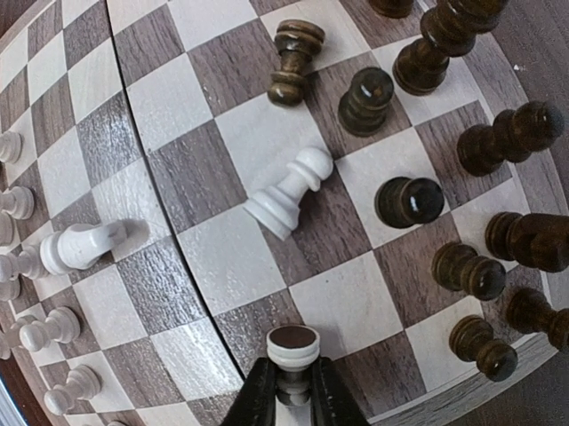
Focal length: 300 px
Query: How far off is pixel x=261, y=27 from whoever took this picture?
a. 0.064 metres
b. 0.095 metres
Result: b
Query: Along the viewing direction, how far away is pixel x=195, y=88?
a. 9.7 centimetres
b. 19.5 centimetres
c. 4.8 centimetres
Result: a
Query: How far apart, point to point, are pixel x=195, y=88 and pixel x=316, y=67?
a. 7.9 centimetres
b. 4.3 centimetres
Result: b
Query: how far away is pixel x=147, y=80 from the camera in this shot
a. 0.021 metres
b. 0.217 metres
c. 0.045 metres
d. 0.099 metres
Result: d
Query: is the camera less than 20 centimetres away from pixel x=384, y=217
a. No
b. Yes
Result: b
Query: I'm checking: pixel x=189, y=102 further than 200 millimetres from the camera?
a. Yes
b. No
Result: b
